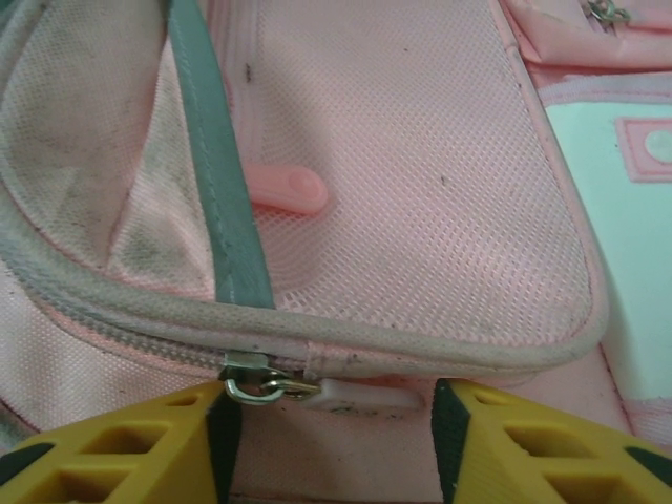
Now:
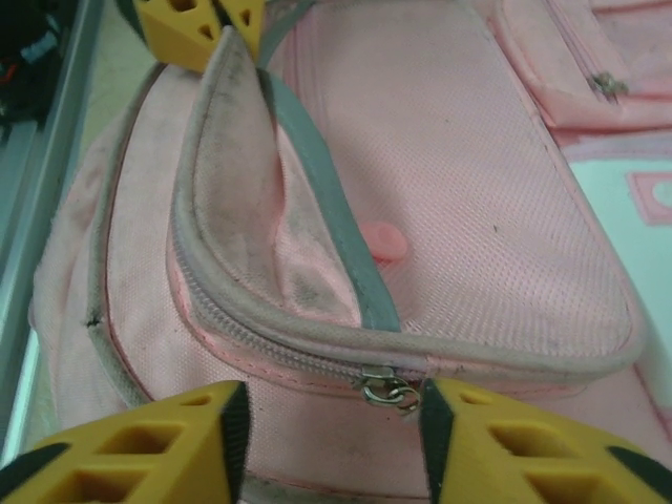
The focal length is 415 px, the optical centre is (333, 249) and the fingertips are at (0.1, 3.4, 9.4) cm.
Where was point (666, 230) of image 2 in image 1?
[655, 189]
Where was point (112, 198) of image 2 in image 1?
out of view
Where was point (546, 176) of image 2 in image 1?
[515, 120]
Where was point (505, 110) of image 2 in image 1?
[477, 39]
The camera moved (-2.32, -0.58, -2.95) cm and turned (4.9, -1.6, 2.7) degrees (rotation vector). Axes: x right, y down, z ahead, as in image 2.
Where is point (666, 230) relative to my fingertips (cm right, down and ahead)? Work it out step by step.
In image 1: (655, 189)
Lens distortion: small
Corrected for the turn = (655, 189) rotated by (-4.9, 1.6, -2.7) degrees = (668, 208)
Disparity in y = 208 - 230 = -22 px
Pixels from centre = 208 - 249 = -41 px
Depth = (focal length * move down - pixels from centre * move ahead) / disparity = (415 * (-0.58) - (-41) * (-2.95)) / (-22) = (-240.7 - 120.95) / (-22) = -361.65 / (-22) = 16.4 cm
Right of the camera ~ 13.3 cm
Down from the camera ~ -0.8 cm
From the fingertips = (right, down, depth) - fingertips = (13.3, -0.8, 16.4) - (0.1, 3.4, 9.4) = (13.2, -4.2, 7.0) cm
Between the fingers? no
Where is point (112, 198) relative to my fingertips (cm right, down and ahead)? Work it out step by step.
In image 1: out of view, so can't triangulate
Estimated depth ~ 14.8 cm
Right of the camera = (x - centre x) * depth / focal length = (112 - 333) * 14.8 / 415 = -7.9 cm
Down from the camera = (y - centre y) * depth / focal length = (198 - 249) * 14.8 / 415 = -1.8 cm
From the fingertips = (right, down, depth) - fingertips = (-7.9, -1.8, 14.8) - (0.1, 3.4, 9.4) = (-8.0, -5.2, 5.4) cm
Between the fingers? no
